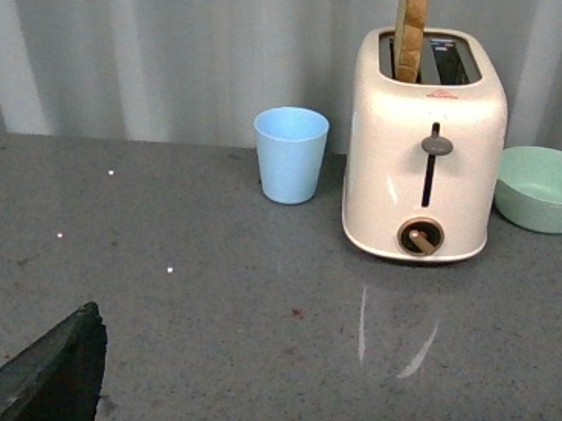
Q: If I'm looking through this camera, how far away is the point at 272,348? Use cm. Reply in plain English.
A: Approximately 47.1 centimetres.
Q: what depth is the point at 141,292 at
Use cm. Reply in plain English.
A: That's 52.5 centimetres.
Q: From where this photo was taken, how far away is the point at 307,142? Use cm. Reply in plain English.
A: 60.0 centimetres, roughly.
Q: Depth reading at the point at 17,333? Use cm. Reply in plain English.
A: Roughly 48.2 centimetres from the viewpoint.
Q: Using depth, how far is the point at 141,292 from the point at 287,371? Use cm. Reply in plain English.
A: It's about 15.3 centimetres.
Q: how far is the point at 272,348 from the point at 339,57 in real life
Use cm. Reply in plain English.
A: My estimate is 37.4 centimetres.
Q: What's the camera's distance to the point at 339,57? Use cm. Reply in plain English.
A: Roughly 70.3 centimetres.
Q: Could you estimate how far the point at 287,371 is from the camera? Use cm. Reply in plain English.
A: Roughly 45.1 centimetres from the viewpoint.
